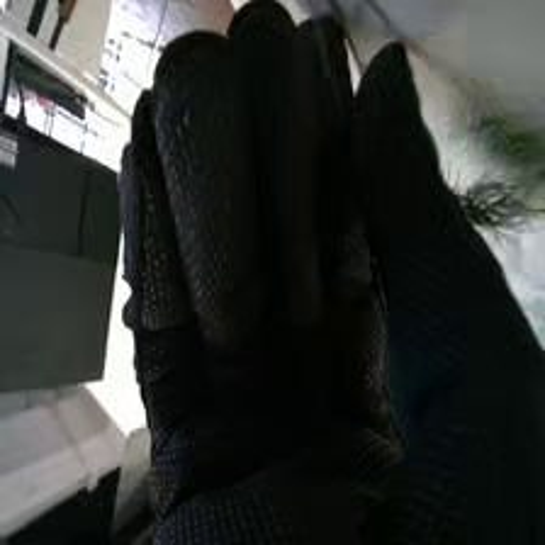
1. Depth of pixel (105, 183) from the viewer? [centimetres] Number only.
74.1
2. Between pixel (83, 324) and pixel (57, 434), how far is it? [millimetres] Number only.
2796
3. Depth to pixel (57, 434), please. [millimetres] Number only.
2786
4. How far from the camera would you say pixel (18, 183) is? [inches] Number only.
23.3
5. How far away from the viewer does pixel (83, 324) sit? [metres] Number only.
0.745
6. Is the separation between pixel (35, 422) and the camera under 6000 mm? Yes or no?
yes
